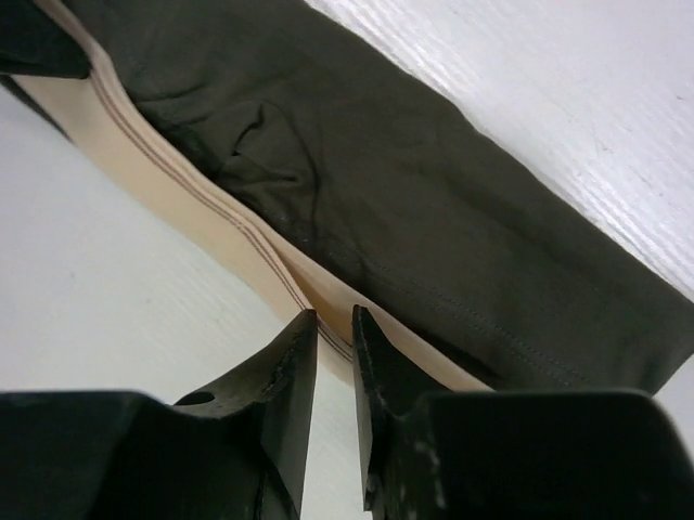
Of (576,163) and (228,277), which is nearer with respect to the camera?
(576,163)

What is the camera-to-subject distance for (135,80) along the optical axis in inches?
7.27

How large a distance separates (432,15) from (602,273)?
0.113 metres

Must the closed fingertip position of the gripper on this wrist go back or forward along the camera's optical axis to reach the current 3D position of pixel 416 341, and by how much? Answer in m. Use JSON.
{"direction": "forward", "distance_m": 0.024}

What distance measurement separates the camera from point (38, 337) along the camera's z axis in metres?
0.239

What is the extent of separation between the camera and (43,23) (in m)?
0.164

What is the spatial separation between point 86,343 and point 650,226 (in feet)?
0.882

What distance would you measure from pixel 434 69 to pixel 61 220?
194mm

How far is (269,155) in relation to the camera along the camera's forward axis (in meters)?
0.177

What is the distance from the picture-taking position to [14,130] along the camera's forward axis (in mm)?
210

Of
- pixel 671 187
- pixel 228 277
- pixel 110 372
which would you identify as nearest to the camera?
pixel 671 187

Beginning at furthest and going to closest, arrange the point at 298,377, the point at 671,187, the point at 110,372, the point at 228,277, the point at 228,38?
the point at 110,372
the point at 228,277
the point at 228,38
the point at 671,187
the point at 298,377

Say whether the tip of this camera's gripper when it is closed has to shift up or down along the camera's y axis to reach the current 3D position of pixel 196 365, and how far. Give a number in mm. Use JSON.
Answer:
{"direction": "down", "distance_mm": 32}

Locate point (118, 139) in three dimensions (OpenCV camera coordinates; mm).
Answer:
(-104, -56, 191)

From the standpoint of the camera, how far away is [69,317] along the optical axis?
0.752 feet

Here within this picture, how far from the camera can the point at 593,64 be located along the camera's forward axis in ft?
0.476

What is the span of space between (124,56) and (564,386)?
229 millimetres

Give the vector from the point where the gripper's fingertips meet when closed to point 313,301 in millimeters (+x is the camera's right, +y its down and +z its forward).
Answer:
(-10, -3, 33)

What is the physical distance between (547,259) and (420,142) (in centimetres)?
6.5

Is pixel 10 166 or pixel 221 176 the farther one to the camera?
pixel 10 166

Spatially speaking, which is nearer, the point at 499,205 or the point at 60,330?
the point at 499,205

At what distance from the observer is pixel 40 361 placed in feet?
0.795

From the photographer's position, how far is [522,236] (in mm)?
161

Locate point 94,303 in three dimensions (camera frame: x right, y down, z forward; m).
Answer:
(-0.133, 0.021, 0.223)

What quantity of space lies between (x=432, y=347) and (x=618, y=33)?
0.422 ft

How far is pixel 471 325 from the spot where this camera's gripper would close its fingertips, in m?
0.058

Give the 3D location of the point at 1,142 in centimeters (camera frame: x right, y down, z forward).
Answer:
(-17.5, -6.1, 21.4)
